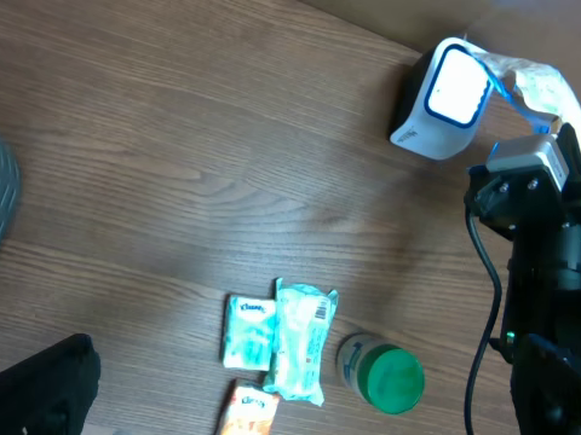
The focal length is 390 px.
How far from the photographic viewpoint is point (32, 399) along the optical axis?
72 millimetres

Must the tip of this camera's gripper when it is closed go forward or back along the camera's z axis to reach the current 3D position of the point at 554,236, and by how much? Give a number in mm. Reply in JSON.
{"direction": "forward", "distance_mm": 210}

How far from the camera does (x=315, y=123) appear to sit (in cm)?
49.2

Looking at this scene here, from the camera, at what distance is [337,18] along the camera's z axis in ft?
1.692

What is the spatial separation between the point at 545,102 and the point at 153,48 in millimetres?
400

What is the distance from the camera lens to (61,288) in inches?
15.72

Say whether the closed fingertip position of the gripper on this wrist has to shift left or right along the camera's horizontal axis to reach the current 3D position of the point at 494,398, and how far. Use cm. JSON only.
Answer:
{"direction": "right", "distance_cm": 4.7}

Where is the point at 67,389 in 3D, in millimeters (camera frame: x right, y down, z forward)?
(-48, 37, 83)

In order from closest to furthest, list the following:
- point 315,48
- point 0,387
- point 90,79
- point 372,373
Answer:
1. point 0,387
2. point 372,373
3. point 90,79
4. point 315,48

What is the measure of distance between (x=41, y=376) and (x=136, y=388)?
383 millimetres

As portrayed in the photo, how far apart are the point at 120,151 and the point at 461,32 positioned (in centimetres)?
43.7

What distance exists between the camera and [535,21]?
44.9cm

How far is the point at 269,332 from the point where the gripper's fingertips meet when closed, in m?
0.339

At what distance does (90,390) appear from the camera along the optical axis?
0.093 metres

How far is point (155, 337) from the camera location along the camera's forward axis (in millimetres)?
418

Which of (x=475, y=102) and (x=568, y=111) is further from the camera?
(x=475, y=102)

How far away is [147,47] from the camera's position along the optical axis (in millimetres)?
447

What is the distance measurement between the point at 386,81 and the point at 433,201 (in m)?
0.172

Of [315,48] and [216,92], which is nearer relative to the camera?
[216,92]

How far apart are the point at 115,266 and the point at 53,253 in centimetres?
6.2

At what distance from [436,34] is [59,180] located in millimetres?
483

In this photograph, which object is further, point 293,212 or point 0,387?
point 293,212

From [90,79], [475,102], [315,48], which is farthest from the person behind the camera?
[315,48]

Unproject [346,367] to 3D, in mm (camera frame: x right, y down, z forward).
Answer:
(63, 168, 437)

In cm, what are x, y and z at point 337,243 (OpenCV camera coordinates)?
(5.7, 3.2, 48.4)

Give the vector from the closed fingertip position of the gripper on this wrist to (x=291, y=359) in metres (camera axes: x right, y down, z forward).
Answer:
(0.002, 0.118, 0.325)

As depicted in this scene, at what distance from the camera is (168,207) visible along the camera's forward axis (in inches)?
17.15
